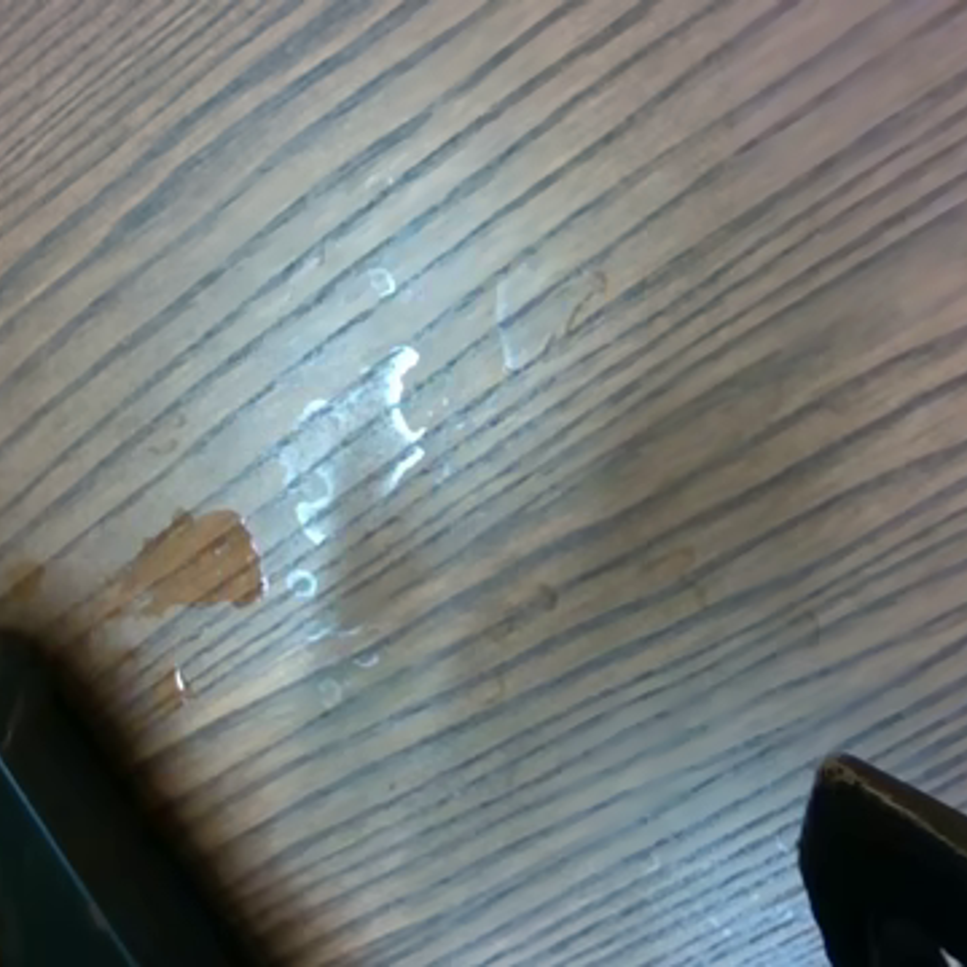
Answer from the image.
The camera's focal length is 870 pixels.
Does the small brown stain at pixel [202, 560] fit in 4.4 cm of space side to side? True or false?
True.
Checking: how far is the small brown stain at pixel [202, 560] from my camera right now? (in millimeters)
Maybe 211 mm.
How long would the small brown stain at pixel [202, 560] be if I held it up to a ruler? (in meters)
About 0.034 m, I think.
